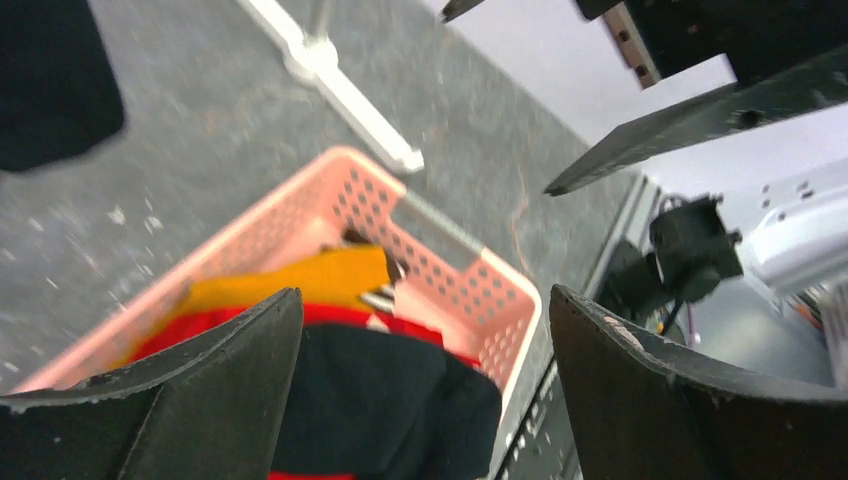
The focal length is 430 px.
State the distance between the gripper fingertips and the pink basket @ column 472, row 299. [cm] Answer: 23.7 cm
